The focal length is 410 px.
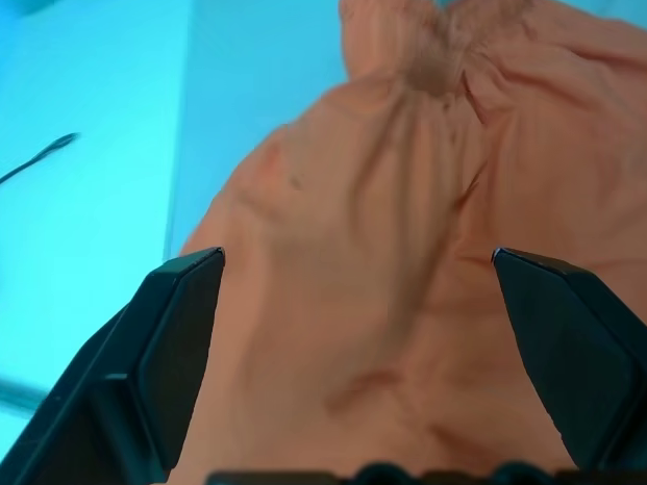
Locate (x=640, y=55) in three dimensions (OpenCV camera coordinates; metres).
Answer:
(0.187, -0.110, 0.241)

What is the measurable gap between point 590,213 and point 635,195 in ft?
0.076

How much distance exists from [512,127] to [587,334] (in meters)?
0.212

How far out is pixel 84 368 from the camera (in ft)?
0.204

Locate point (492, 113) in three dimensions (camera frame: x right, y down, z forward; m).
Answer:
(0.108, -0.083, 0.263)

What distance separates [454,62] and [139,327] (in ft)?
0.940

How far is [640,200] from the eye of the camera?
0.212m

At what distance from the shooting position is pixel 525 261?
0.313ft

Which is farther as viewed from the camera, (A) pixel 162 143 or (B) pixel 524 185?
(A) pixel 162 143

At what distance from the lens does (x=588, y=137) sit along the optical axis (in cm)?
23.2

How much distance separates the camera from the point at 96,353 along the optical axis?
6.5 cm

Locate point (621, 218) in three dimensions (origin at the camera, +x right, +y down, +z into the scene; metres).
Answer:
(0.155, -0.013, 0.212)

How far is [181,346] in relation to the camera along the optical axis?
7.6 centimetres

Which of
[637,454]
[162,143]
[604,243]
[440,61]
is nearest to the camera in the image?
[637,454]

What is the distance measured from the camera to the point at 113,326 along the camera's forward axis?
0.228 feet

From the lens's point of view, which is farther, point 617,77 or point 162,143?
point 162,143

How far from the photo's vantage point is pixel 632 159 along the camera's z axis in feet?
0.721

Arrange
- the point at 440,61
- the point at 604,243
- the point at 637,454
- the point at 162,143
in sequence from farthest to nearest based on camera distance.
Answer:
the point at 162,143, the point at 440,61, the point at 604,243, the point at 637,454

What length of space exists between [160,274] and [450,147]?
21.5cm

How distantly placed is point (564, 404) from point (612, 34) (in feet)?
0.881

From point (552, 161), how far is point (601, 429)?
0.667 feet

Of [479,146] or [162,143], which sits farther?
[162,143]

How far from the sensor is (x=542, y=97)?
25.1 centimetres
